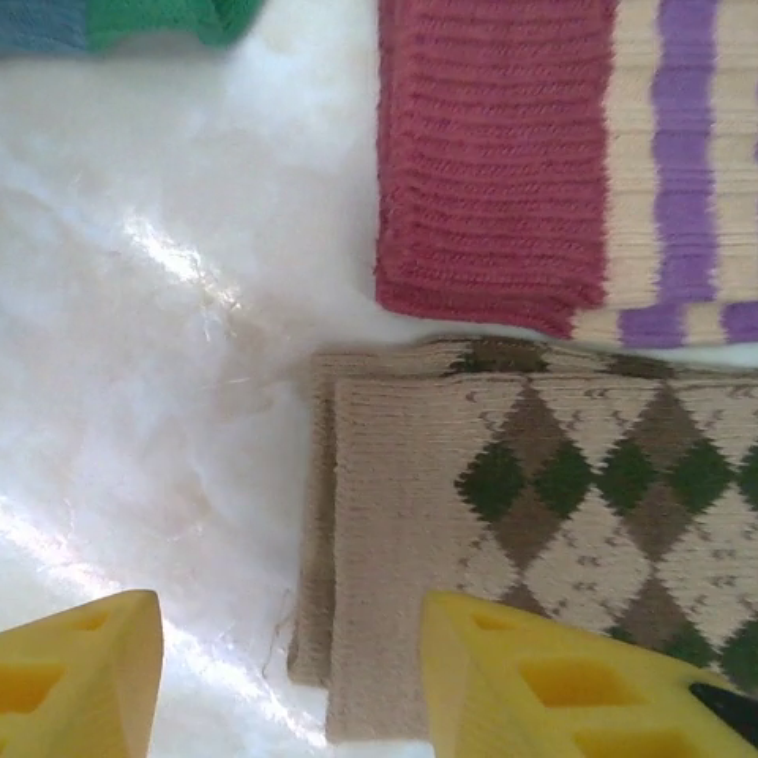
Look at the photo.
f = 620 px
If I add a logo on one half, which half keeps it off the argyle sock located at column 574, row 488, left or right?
left
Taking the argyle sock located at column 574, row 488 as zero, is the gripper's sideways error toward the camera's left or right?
left
